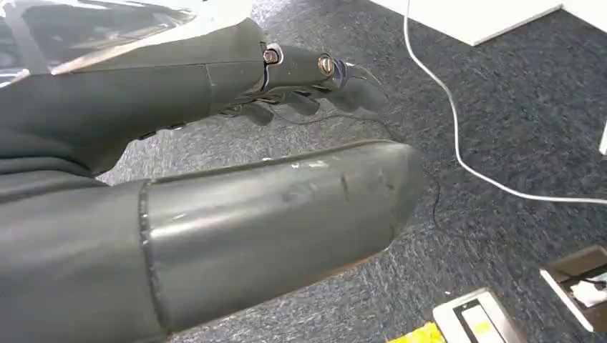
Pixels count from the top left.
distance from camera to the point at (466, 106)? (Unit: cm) 81.0
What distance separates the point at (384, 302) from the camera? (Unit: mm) 611
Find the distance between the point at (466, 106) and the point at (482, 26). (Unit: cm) 34.1
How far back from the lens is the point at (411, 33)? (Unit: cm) 102.4
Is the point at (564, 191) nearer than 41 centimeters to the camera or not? no
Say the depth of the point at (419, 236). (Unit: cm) 66.0
